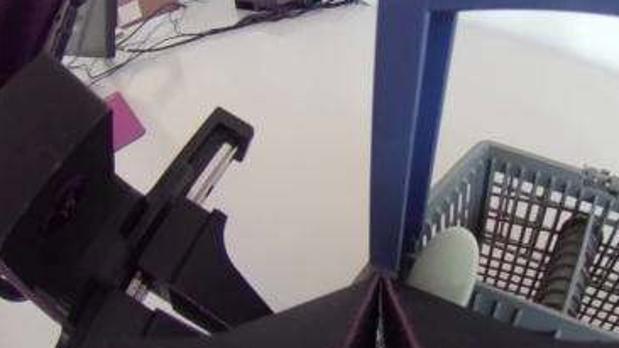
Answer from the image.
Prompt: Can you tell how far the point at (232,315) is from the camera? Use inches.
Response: Around 4.8 inches.

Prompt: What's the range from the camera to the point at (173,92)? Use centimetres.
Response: Around 59.4 centimetres.

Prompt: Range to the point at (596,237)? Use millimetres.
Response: Around 132 millimetres.

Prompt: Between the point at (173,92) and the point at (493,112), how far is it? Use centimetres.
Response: Around 47.8 centimetres.

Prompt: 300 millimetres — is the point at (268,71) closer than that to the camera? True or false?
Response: False.

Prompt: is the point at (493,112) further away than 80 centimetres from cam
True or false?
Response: False.

